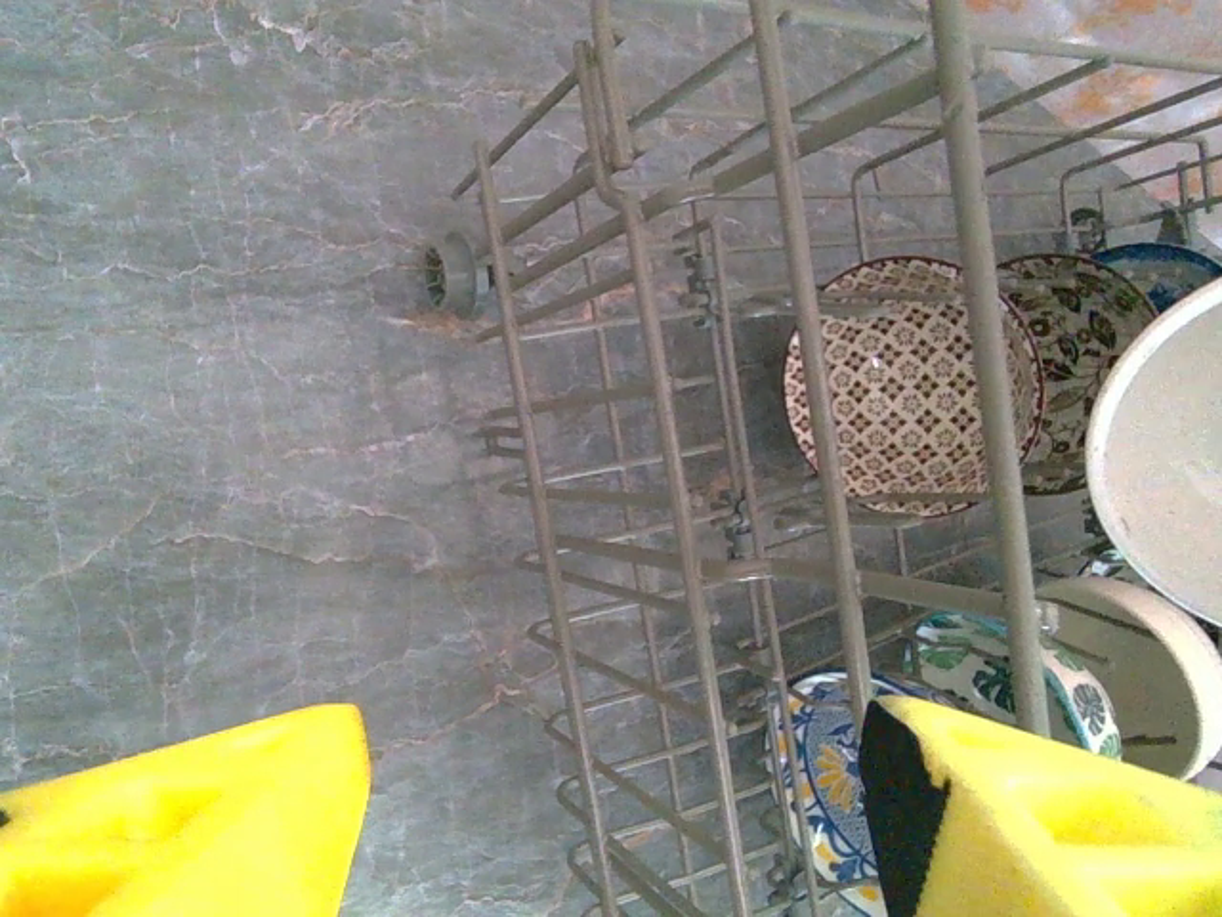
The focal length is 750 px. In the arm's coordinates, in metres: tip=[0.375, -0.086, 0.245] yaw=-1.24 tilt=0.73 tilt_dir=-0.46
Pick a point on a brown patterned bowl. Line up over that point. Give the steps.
Brown patterned bowl: at (905, 405)
Spot straight below the gripper: (296, 575)
Offset right in the image ≈ 0.280 m
Offset up in the image ≈ 0.070 m
Image right, in the arm's axes = (cos(yaw), sin(yaw)) = (cos(-1.24), sin(-1.24)) = (0.325, -0.946)
Image up, in the arm's axes = (-sin(yaw), cos(yaw)) = (0.946, 0.325)
Move = offset right · image right + offset up · image up = 0.280 · (0.325, -0.946) + 0.070 · (0.946, 0.325) = (0.157, -0.242) m
Target = tip + move = (0.375, -0.086) + (0.157, -0.242) = (0.532, -0.328) m
Distance to move = √(0.157² + (-0.242)²) = 0.288 m
Lined up already (within 0.02 m)? 0.288 ≥ 0.02, so no
